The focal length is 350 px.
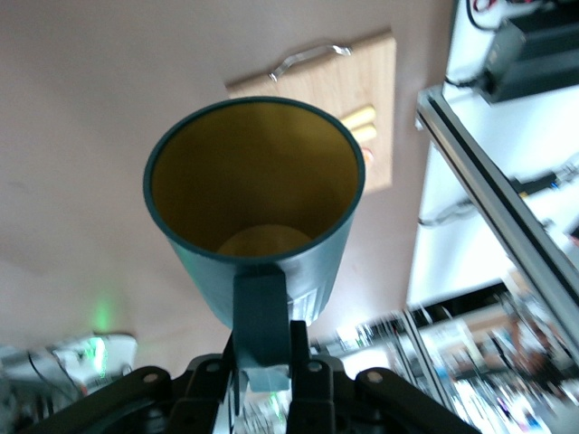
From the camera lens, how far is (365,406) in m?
0.106

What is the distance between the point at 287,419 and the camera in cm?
8.5

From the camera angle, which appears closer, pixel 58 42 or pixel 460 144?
pixel 58 42

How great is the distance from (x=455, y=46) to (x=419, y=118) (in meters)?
0.121

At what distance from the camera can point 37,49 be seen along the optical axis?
0.393 metres

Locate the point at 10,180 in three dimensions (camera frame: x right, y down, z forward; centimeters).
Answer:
(-42.6, -6.1, 52.5)

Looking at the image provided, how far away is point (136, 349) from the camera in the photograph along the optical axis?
120.1 centimetres

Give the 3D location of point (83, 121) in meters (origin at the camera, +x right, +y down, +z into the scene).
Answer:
(-0.286, -0.136, 0.476)

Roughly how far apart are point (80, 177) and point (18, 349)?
75.3 cm

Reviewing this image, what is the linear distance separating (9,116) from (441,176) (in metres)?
0.781

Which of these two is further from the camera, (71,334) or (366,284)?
(366,284)

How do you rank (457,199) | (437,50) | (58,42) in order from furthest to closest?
(457,199)
(437,50)
(58,42)

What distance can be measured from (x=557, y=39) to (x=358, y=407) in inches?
24.04

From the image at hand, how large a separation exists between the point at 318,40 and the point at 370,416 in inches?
18.41

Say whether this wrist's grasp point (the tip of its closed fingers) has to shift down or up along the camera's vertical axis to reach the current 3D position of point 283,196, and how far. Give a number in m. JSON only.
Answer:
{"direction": "up", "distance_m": 0.076}

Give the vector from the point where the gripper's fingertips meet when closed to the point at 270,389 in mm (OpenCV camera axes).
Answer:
(2, 4, -27)

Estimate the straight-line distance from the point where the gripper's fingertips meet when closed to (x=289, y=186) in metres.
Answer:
0.084

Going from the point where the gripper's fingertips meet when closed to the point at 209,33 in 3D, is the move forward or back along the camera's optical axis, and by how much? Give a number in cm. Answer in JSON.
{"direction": "forward", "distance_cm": 25.9}

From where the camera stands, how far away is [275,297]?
0.366ft

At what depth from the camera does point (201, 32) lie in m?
0.421

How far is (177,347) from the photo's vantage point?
4.222ft

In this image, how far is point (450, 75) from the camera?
571mm

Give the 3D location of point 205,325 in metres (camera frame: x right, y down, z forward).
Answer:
(-0.292, 0.355, 1.182)

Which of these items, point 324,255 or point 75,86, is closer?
point 324,255

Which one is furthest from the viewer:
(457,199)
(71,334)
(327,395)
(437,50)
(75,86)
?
(71,334)

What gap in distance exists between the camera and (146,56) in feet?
1.403

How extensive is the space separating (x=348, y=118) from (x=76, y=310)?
821 millimetres
